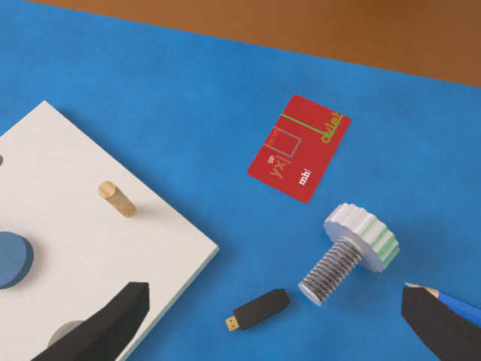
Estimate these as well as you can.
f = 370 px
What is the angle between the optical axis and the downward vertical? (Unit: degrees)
~22°
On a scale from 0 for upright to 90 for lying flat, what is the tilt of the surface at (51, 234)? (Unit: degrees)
~90°
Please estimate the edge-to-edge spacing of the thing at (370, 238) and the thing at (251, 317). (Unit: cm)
~1.3 centimetres
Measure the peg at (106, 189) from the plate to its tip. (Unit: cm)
~4.5 centimetres
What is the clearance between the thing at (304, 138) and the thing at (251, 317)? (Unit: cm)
~6.6 centimetres
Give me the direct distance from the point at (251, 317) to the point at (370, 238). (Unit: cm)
~9.3 centimetres
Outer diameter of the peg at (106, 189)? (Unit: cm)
~1.1 centimetres
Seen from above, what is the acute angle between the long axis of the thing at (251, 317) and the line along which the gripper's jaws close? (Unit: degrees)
~27°
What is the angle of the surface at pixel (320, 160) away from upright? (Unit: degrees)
~90°
